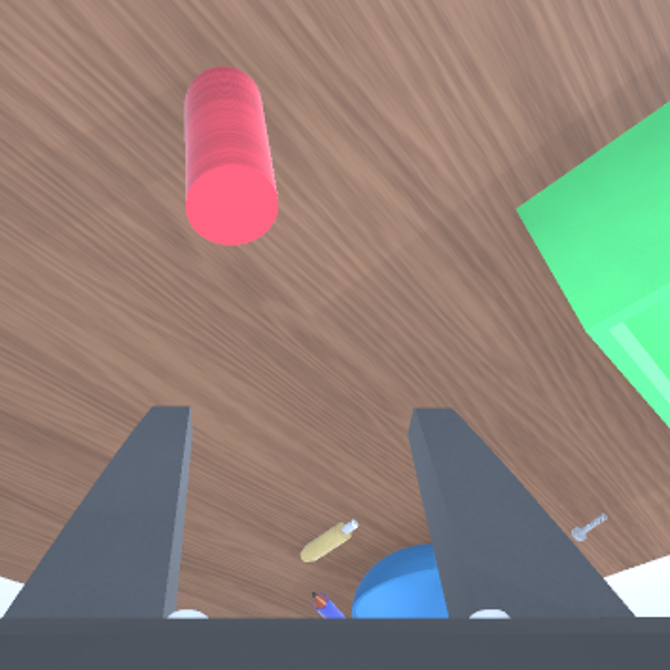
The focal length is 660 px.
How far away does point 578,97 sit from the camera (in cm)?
23.3

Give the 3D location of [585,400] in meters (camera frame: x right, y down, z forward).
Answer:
(0.130, 0.035, 0.357)

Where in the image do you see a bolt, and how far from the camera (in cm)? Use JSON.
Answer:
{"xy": [585, 528], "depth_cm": 45.5}

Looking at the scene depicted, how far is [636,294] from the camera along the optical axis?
21.1cm

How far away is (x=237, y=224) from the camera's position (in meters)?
0.177

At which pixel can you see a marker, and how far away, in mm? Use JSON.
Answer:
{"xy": [324, 606], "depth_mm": 480}

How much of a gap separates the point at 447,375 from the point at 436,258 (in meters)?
0.075

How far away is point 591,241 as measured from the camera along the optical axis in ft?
0.758

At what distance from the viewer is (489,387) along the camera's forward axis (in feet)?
1.105

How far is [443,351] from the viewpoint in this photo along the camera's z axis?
1.024ft

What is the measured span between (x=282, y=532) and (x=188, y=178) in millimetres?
294

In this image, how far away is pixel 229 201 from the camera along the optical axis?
0.172m

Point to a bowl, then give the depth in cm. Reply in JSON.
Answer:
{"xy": [405, 591], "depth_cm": 48.6}

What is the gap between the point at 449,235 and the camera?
10.42 inches

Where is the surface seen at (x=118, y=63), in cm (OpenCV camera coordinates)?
(-6.5, -8.1, 19.7)

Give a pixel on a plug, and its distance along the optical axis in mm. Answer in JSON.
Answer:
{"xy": [328, 542], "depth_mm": 411}

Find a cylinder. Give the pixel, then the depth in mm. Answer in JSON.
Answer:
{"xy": [228, 159], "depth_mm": 166}
